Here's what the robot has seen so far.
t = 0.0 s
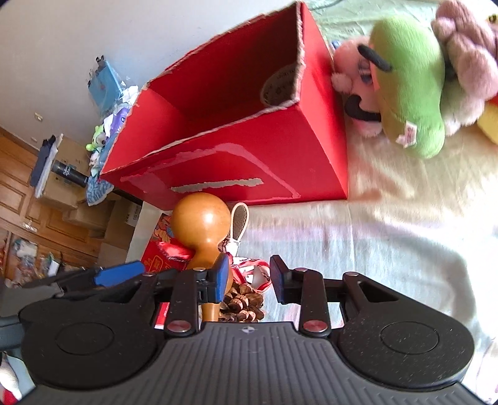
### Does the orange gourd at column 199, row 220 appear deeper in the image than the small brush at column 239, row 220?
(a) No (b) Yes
(a) No

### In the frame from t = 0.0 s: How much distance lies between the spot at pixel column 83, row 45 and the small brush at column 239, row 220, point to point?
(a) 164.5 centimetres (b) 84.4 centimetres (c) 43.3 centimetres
(b) 84.4 centimetres

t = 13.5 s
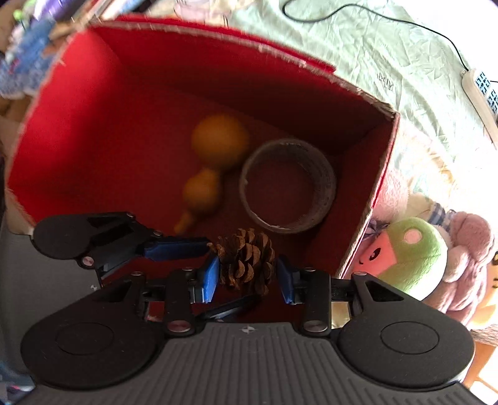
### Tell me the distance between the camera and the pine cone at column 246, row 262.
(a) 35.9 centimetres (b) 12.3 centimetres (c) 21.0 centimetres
(b) 12.3 centimetres

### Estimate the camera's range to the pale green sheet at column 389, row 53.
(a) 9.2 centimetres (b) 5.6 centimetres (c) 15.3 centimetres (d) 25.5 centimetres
(d) 25.5 centimetres

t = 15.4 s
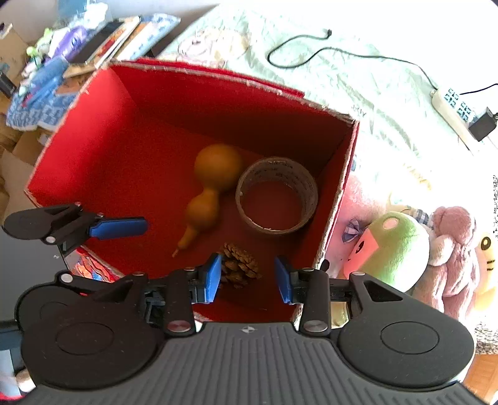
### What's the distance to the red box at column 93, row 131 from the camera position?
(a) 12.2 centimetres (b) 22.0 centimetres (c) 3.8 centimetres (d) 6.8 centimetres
(b) 22.0 centimetres

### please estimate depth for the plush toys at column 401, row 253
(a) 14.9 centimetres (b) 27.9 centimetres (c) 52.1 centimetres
(a) 14.9 centimetres

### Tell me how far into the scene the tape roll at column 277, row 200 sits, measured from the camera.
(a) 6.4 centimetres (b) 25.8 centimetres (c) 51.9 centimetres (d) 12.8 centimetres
(b) 25.8 centimetres

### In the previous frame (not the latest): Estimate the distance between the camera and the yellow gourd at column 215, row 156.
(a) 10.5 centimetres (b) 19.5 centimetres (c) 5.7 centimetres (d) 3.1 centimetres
(b) 19.5 centimetres

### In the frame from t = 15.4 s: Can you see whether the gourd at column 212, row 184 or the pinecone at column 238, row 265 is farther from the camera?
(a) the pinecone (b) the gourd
(b) the gourd

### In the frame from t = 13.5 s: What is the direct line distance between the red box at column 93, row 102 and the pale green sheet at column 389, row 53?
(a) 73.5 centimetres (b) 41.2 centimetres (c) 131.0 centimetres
(b) 41.2 centimetres

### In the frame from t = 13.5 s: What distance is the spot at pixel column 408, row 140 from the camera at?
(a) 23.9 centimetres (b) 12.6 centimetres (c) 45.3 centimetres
(a) 23.9 centimetres

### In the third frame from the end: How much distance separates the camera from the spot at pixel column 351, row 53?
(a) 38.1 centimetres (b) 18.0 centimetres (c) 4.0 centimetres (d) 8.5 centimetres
(b) 18.0 centimetres

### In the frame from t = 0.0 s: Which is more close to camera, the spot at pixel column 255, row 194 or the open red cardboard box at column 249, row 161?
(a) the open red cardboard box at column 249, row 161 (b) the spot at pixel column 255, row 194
(a) the open red cardboard box at column 249, row 161

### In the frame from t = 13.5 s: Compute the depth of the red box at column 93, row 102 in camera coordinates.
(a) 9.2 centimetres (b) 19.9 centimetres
(b) 19.9 centimetres

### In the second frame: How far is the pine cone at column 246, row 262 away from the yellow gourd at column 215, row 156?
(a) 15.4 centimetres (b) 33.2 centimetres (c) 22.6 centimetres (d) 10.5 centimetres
(d) 10.5 centimetres

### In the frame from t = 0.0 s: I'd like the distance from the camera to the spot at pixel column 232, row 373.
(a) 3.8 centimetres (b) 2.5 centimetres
(a) 3.8 centimetres

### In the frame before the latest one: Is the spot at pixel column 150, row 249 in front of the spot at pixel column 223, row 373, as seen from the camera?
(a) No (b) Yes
(a) No

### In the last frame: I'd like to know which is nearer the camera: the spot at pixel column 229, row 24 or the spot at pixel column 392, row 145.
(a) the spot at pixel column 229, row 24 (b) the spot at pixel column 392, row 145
(b) the spot at pixel column 392, row 145

